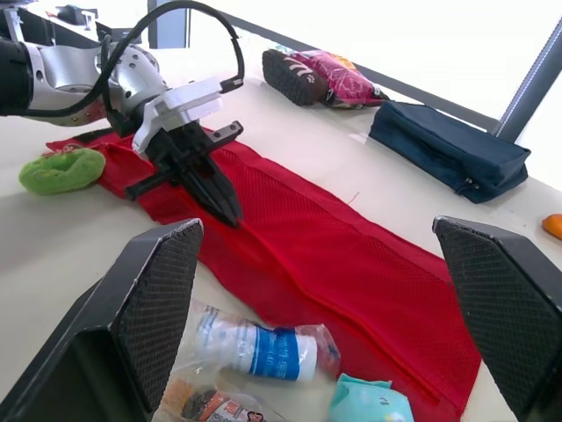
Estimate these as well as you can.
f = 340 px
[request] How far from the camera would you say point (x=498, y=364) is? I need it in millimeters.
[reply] 74 millimeters.
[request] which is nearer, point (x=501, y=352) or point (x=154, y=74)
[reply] Point (x=501, y=352).
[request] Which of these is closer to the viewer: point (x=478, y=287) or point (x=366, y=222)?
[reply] Point (x=478, y=287).
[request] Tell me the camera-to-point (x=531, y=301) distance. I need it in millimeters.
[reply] 64 millimeters.
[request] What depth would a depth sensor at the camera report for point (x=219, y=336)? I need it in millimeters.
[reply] 230 millimeters.
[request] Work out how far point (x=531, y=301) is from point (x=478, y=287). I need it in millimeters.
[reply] 17 millimeters.
